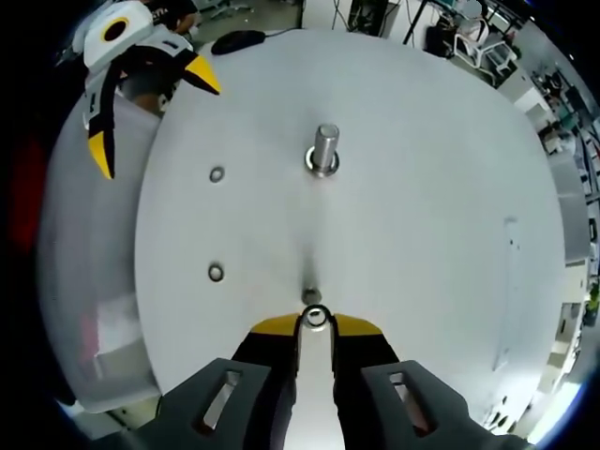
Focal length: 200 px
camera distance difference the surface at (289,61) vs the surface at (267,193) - 4.1 cm
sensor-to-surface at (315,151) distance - 17.9 cm
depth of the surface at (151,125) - 21.4 cm
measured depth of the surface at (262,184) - 20.9 cm
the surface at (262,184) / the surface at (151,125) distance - 23.4 cm
